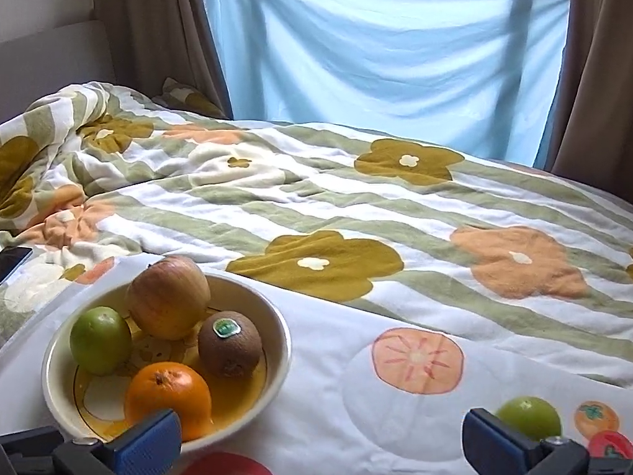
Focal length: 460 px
Query: How far does the green fruit lie from the point of view of this shot? Answer in centimeters. Return JSON.
Result: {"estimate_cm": 32.6}
Query: How far does the kiwi lie from the point of view of this shot? Answer in centimeters. Return JSON.
Result: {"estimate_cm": 33.3}
Query: How far does the flowered quilt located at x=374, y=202 lie from the point of view of this shot? Answer in centimeters. Return JSON.
Result: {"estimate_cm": 100.0}
Query: How far does the apple lie from the point of view of this shot? Answer in centimeters. Return JSON.
Result: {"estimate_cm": 34.0}
Query: How far does the cream bowl lie from the point of view of this shot? Answer in centimeters. Return JSON.
Result: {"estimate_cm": 36.4}
Query: How far does the phone lie from the point of view of this shot? Answer in centimeters. Return JSON.
Result: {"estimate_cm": 77.0}
Query: How far would I have to move to get from the cream bowl located at x=278, y=326 to the apple located at x=169, y=295 in a straight line? Answer in centimeters. Return JSON.
Result: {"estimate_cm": 8.8}
